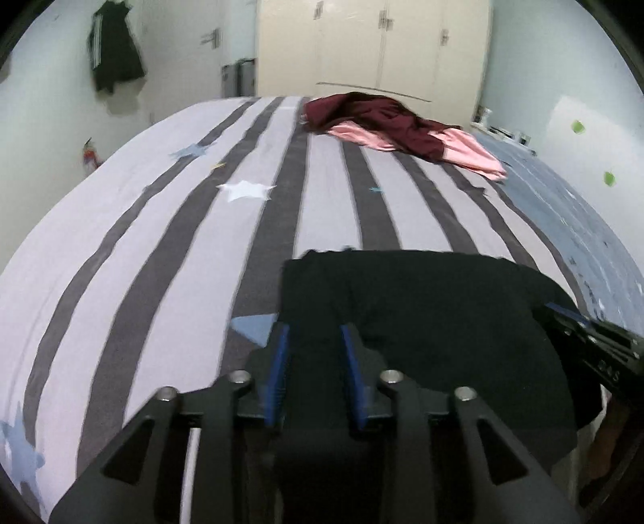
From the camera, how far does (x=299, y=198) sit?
11.04 inches

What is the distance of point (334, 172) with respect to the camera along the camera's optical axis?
34.3cm

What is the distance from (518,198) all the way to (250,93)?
171.2 centimetres

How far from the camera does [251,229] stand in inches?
9.17

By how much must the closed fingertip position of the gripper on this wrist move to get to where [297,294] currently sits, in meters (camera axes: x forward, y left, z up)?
(0.013, 0.010, 0.017)

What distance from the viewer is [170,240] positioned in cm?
21.8

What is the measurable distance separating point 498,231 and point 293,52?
1.575 meters

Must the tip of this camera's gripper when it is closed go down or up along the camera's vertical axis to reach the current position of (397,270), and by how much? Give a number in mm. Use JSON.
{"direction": "up", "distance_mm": 30}

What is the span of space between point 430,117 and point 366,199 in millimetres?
1661

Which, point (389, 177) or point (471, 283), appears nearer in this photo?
point (471, 283)

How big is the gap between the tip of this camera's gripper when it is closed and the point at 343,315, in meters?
0.018

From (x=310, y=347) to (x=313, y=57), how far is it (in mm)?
1681

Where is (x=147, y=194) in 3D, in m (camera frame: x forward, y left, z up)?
(0.284, 0.238, 0.098)

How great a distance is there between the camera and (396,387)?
0.217 ft

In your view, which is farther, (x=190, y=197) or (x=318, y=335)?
(x=190, y=197)

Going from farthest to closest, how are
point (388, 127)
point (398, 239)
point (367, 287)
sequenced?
point (388, 127) > point (398, 239) > point (367, 287)

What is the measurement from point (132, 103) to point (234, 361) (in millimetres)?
2659

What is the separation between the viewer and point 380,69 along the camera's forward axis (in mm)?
1193

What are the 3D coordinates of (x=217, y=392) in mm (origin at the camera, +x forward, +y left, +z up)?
(64, 30, -40)

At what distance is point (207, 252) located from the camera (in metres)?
0.208

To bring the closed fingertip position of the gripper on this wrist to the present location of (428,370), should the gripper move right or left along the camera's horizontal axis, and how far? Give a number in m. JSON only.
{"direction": "right", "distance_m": 0.064}

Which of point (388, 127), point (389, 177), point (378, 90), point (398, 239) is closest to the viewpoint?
point (398, 239)

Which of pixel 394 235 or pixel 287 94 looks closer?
pixel 394 235

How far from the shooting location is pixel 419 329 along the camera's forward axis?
0.438 feet

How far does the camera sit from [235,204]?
0.262 m

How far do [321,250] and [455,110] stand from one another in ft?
6.141

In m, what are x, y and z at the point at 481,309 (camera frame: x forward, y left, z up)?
(0.143, -0.118, -0.032)
